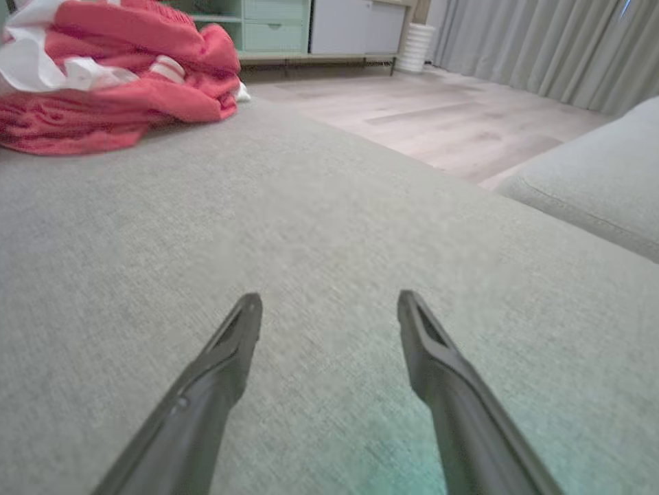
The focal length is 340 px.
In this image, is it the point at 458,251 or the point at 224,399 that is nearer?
the point at 224,399

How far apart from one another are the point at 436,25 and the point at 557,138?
2.182 metres

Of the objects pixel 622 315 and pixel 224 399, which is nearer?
pixel 224 399

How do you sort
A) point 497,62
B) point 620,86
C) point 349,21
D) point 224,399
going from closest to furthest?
point 224,399, point 349,21, point 620,86, point 497,62

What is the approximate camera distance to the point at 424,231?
0.204m

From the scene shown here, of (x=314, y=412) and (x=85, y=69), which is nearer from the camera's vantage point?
(x=314, y=412)

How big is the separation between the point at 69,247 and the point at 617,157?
0.645m

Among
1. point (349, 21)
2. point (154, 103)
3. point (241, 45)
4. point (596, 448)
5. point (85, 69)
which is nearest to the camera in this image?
point (596, 448)

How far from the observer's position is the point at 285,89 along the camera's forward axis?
2.118 meters

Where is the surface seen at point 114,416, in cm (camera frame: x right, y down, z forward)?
(-6.9, 5.4, 10.1)

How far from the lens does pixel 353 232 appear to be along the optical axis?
0.633 ft

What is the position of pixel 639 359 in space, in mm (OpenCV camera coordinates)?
(132, 47, 138)

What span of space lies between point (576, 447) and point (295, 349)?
99 mm

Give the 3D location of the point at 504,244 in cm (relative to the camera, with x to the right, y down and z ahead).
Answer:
(10.5, -0.2, 20.5)

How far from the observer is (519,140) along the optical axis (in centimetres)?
182.1

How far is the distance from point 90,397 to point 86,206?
0.130 m

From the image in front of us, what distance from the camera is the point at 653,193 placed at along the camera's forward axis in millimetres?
396

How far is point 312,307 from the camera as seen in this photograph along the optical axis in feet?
0.468

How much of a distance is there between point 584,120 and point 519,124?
2.654 feet

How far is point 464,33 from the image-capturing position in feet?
11.095

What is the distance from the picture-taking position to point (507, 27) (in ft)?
10.245

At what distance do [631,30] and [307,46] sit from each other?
2441mm

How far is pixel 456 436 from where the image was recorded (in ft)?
0.202
